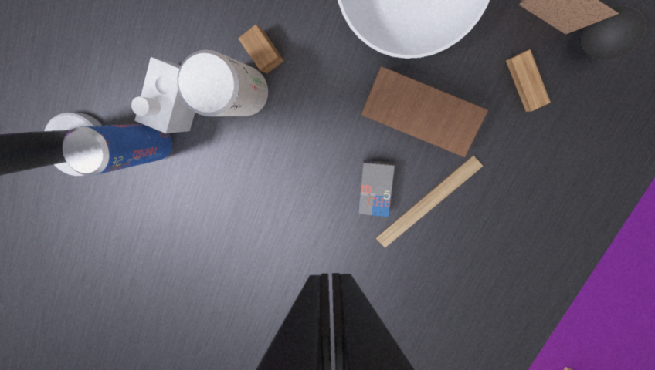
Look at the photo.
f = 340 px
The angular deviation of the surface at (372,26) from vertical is 47 degrees.
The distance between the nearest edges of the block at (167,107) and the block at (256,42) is 0.072 m.
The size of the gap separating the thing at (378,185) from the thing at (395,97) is 0.043 m.
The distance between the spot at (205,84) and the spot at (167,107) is 0.101 m.
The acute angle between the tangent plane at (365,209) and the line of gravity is 90 degrees.
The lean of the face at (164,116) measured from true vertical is 90 degrees.
